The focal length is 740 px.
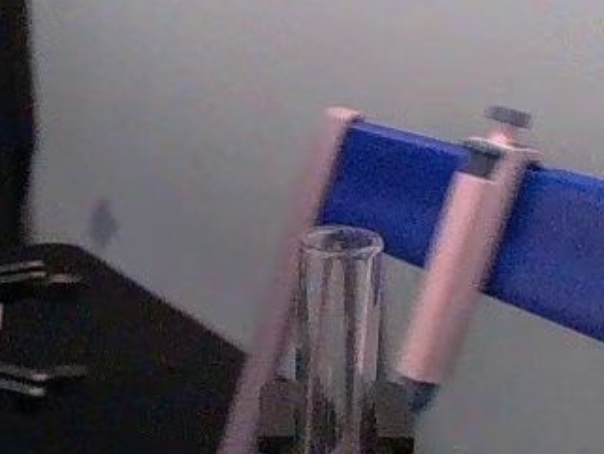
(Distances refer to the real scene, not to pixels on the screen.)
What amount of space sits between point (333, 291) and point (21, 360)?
591 mm

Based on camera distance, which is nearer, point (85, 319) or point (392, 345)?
point (392, 345)

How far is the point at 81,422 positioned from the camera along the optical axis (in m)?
0.578

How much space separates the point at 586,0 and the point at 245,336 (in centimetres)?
43.6

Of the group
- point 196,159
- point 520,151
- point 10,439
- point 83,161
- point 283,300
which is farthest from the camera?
point 83,161

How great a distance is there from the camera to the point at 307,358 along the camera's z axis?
0.144 meters

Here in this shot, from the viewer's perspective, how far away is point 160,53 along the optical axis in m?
0.765

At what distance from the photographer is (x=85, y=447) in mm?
551

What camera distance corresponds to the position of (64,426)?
0.571 m

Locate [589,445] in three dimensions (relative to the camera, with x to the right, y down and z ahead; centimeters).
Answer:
(17.9, 13.5, 47.1)

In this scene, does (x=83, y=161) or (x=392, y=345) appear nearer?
(x=392, y=345)

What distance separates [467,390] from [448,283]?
21.4cm

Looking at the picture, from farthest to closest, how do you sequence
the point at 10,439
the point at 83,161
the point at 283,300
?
the point at 83,161
the point at 10,439
the point at 283,300

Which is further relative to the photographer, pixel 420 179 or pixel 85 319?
pixel 85 319

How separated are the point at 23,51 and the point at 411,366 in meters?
0.816

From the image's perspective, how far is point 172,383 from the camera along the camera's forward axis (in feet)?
2.130

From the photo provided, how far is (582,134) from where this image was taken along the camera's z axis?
443 millimetres

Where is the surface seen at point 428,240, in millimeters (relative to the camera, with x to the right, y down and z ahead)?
(66, 6, 390)

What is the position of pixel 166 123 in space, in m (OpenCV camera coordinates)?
(-0.142, -0.109, 0.774)

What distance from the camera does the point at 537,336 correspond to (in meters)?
0.488

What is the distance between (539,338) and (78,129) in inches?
25.40

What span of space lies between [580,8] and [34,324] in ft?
1.849

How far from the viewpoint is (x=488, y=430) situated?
52.4cm
